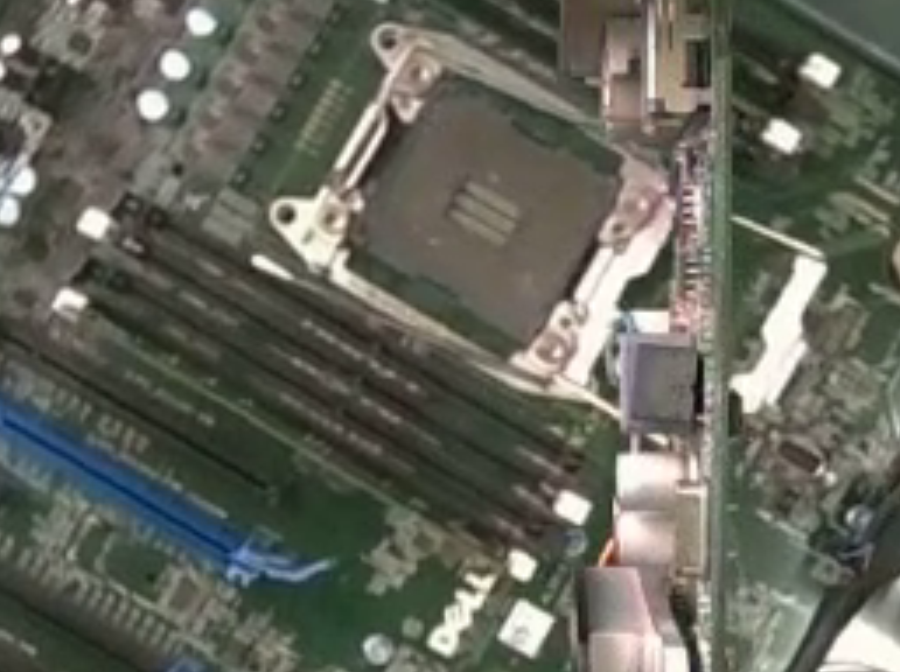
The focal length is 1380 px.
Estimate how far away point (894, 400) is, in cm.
38.8
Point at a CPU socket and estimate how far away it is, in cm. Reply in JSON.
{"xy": [471, 211], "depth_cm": 38.1}
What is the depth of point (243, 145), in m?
0.38
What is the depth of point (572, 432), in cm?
38.4
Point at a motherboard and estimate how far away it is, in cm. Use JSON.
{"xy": [145, 551], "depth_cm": 38.3}
